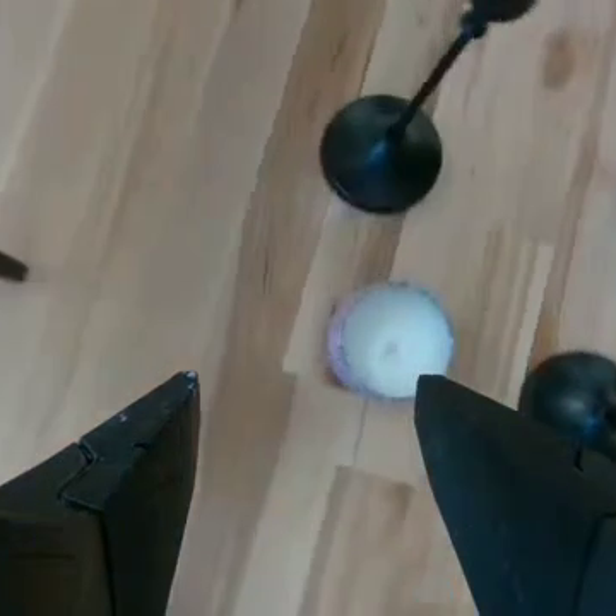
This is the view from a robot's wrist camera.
Operator: Gripper fingertips to the candle stick holder at (382, 139), straight line: more than 15 cm? (Y/N)
Robot: Y
Operator: In the frame, is the patterned tealight candle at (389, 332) right or left of the jaws?
Robot: right
Operator: On the screen, to get to the candle stick holder at (382, 139), which vertical direction does the patterned tealight candle need to take?
Robot: up
